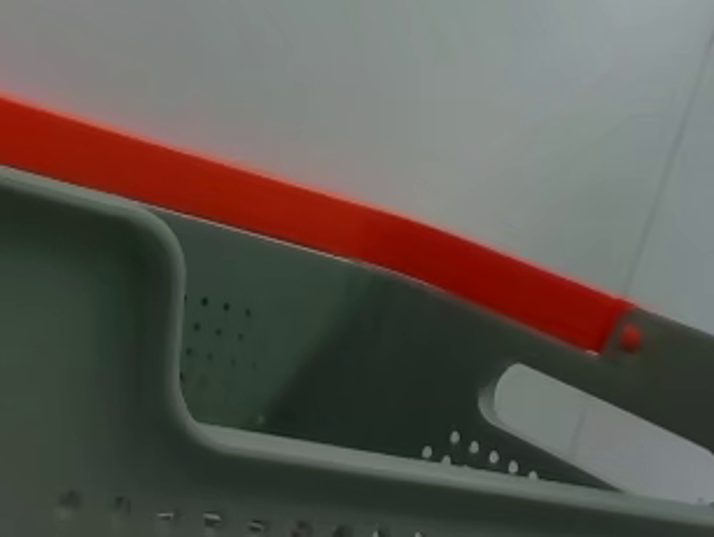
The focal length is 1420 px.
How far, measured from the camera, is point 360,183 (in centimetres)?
60.7

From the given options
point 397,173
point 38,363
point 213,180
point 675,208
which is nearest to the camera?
point 38,363

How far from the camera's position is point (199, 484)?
0.872ft

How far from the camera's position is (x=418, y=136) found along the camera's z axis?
62.1 centimetres

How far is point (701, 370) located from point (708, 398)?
10 mm

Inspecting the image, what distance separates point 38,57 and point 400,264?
17.5 cm

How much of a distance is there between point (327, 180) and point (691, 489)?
33.2cm

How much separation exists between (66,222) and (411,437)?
35.8cm

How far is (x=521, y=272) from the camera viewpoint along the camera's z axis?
55.9cm

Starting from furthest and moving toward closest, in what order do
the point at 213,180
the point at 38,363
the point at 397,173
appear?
1. the point at 397,173
2. the point at 213,180
3. the point at 38,363

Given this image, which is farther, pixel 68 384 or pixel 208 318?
pixel 208 318

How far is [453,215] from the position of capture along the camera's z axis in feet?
2.118

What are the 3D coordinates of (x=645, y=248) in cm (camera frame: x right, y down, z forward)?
(14.8, -1.0, 73.6)

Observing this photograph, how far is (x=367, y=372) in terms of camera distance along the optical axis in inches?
23.10

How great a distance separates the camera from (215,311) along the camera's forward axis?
0.556 meters

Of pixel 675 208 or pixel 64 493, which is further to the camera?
pixel 675 208

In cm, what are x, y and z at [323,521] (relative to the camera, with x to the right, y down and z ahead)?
(-0.7, 5.0, 28.6)

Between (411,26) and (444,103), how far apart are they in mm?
41

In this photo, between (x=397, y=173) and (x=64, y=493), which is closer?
(x=64, y=493)

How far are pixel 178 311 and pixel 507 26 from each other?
418 millimetres

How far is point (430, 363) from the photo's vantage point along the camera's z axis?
577mm

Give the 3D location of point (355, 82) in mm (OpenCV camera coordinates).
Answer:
(0, -78, 592)

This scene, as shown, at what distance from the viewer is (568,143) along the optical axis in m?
0.682
